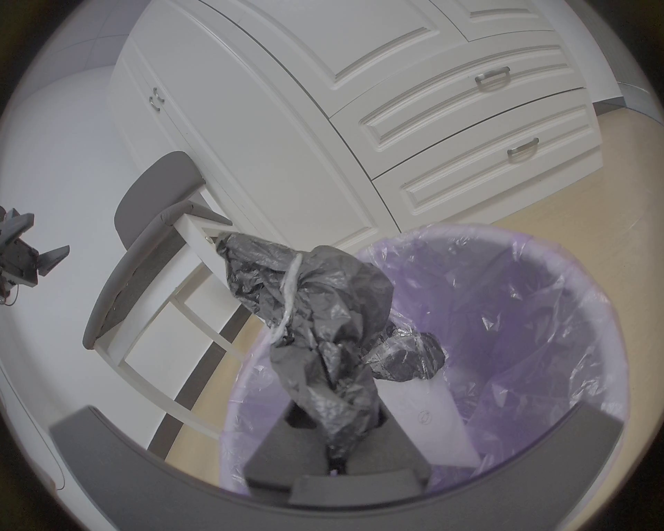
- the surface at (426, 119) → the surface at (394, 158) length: 12.1 cm
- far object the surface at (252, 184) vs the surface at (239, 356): The surface at (239, 356)
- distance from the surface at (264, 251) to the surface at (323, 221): 45.4 cm
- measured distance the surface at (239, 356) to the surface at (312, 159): 73.9 cm
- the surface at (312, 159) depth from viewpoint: 41.9 cm
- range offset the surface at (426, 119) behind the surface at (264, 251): 21.8 cm
